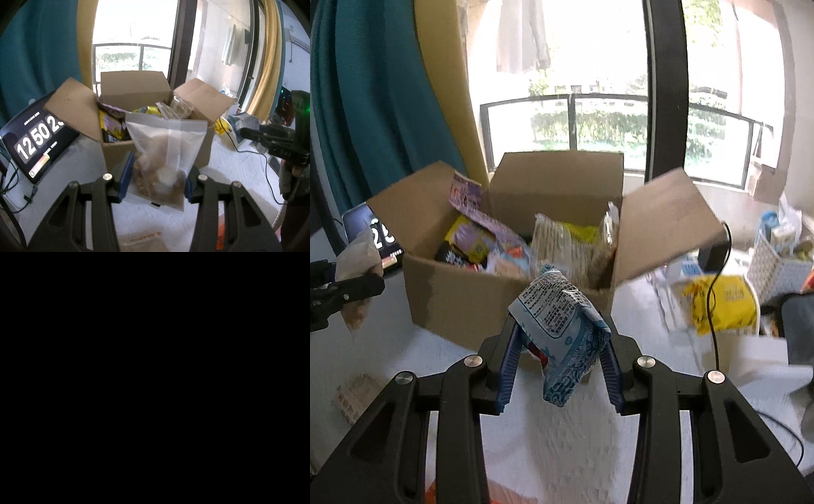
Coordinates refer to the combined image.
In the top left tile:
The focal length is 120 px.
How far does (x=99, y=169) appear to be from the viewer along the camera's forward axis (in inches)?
10.71

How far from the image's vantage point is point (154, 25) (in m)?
0.500

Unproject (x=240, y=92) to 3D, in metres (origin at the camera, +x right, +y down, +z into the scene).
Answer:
(0.805, -0.314, 0.873)

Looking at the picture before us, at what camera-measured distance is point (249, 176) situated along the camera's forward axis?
28.0cm

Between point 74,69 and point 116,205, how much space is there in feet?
1.209

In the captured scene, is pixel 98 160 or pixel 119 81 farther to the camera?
pixel 119 81

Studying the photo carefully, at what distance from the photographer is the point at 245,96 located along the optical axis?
0.874 metres

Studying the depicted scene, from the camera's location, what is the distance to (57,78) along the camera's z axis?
238 millimetres

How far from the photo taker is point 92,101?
271 mm

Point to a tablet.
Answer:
(36, 141)

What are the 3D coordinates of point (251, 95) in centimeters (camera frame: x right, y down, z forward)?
(84.1, -26.3, 75.0)

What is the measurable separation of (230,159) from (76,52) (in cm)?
58.6

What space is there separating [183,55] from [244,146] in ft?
1.505

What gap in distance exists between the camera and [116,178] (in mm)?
77

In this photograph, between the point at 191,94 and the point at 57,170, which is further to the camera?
the point at 191,94

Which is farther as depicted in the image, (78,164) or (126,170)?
(78,164)

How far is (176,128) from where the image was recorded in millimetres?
94

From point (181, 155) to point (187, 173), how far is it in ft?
0.055
